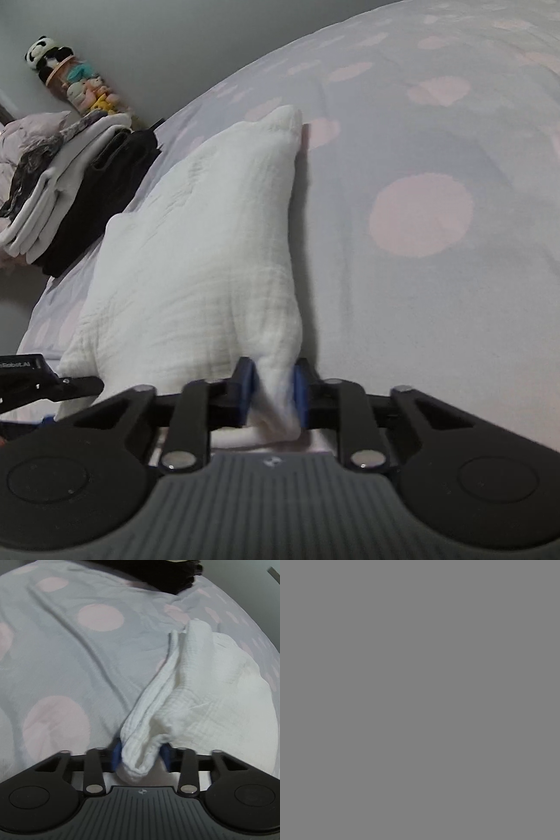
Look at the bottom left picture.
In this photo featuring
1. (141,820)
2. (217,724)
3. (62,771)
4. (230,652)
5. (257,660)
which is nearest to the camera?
(141,820)

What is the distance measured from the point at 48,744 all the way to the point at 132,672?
0.415ft

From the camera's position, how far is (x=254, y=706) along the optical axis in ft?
0.681

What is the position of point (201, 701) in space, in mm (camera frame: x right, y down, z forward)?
(69, 1, 172)

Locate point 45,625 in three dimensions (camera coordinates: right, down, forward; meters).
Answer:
(-0.130, -0.104, 0.177)

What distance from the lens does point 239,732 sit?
177 millimetres

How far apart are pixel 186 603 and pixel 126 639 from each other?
251mm

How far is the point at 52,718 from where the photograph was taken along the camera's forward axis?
5.52 inches

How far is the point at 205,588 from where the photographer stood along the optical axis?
53.3 centimetres

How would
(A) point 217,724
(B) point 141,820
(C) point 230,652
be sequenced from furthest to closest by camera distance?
(C) point 230,652 → (A) point 217,724 → (B) point 141,820

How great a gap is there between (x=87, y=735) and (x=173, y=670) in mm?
130

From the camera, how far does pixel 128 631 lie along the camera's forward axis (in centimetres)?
22.6

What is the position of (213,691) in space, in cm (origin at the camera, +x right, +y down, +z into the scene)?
(9.3, -1.1, 18.8)

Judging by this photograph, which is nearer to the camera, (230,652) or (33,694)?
(33,694)

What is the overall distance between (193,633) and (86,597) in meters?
0.190

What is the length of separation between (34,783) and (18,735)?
94 mm

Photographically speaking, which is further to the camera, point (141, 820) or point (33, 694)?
point (33, 694)

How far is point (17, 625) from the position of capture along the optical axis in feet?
0.521

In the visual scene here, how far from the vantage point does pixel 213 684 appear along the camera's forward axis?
0.193 metres

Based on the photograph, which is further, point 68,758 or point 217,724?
point 217,724

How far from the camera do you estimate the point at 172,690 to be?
17.8 cm

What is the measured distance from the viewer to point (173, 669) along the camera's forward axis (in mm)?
202

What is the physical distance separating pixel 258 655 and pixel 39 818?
64.2cm
